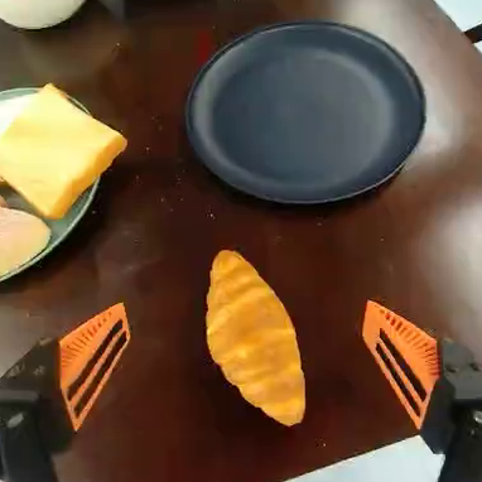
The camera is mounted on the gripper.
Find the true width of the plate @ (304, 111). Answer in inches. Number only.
10.1
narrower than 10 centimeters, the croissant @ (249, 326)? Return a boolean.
true
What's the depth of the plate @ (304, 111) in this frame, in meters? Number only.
0.340
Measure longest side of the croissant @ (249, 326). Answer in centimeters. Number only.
13.7
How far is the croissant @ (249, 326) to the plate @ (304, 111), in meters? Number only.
0.252
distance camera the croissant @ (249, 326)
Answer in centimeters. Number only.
22.2
